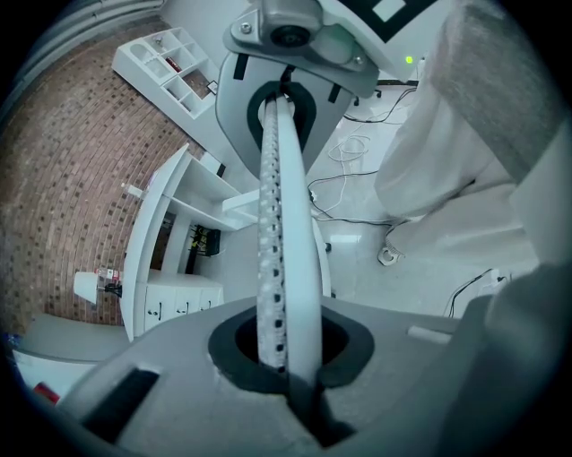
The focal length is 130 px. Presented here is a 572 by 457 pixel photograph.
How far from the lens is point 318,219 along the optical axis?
3.071 ft

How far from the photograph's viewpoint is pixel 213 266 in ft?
4.029

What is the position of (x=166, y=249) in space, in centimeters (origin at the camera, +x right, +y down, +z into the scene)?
(-102.4, 18.7, 93.5)

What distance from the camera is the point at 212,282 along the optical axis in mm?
1109

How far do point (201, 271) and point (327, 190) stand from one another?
147.4 centimetres

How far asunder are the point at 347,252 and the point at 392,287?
1.108 ft

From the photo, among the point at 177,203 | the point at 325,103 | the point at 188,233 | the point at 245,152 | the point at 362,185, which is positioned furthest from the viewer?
the point at 188,233

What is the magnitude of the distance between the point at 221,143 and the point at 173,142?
0.552 metres

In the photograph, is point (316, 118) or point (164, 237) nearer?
point (316, 118)

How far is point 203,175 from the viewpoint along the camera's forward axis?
2.998 ft

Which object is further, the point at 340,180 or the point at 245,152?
the point at 340,180

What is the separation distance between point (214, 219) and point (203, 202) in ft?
1.648

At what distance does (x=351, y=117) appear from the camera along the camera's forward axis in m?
1.115

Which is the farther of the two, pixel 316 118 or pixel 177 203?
pixel 177 203

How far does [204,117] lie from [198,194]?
0.790m

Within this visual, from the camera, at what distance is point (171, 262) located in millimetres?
972

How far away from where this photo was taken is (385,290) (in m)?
0.633

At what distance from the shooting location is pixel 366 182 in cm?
87.3

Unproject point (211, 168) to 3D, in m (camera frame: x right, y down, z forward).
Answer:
(-0.995, -0.801, 1.573)

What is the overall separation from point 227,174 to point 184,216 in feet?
2.957

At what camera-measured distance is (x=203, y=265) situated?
51.07 inches

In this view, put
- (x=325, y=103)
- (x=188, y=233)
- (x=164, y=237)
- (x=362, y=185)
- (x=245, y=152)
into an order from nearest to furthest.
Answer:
(x=325, y=103)
(x=245, y=152)
(x=362, y=185)
(x=164, y=237)
(x=188, y=233)

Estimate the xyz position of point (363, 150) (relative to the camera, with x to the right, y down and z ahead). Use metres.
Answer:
(0.657, -0.662, 0.955)
